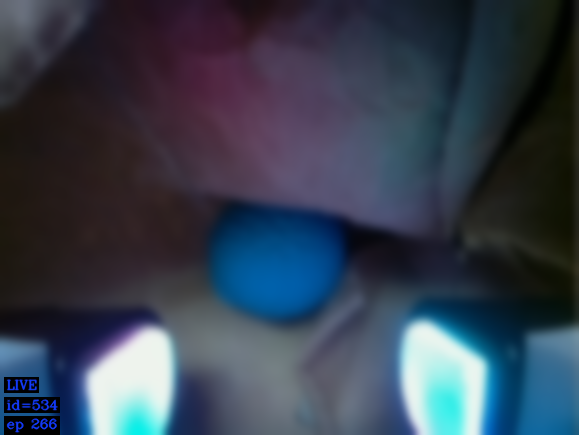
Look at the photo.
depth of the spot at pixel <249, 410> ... 9.0cm
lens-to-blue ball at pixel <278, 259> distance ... 8.3cm
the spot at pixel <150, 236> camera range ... 10.6cm
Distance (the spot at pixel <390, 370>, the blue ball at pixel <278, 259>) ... 5.0cm
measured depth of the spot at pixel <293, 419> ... 8.9cm
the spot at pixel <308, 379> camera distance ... 9.1cm
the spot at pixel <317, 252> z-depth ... 8.5cm
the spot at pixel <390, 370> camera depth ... 9.0cm
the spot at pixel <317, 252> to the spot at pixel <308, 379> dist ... 4.1cm
